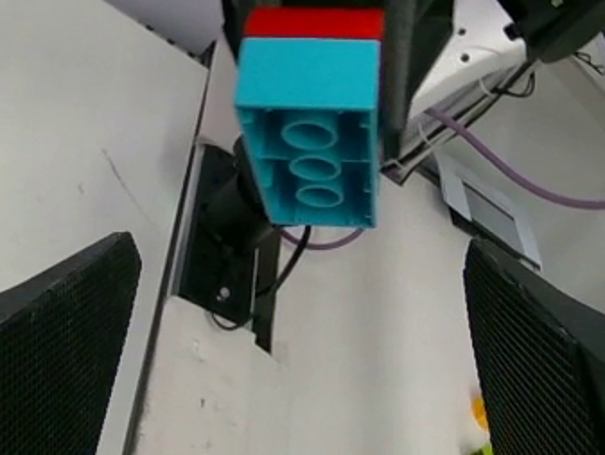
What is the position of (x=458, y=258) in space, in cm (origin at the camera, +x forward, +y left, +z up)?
(99.1, -22.0, -4.2)

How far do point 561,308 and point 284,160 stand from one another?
97 millimetres

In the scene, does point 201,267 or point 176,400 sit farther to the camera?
point 201,267

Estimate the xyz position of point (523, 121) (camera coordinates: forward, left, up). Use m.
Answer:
(1.049, -0.336, 0.161)

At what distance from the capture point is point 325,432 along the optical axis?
65.7 cm

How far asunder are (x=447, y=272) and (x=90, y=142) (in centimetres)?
51.3

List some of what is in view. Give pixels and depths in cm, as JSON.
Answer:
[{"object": "teal brick", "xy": [311, 135], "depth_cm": 16.7}]

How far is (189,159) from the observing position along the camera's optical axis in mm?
727

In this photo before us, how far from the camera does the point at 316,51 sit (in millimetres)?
158

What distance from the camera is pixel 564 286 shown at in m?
1.341

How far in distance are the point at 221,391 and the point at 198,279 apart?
0.099 meters

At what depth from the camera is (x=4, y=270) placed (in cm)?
52.5

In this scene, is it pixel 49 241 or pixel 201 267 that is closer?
pixel 49 241

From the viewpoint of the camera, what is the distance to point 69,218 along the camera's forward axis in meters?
0.588

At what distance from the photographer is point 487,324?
0.130 meters

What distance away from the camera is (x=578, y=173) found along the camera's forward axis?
112.9 centimetres

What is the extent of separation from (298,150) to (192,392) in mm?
432

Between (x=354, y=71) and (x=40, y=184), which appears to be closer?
(x=354, y=71)
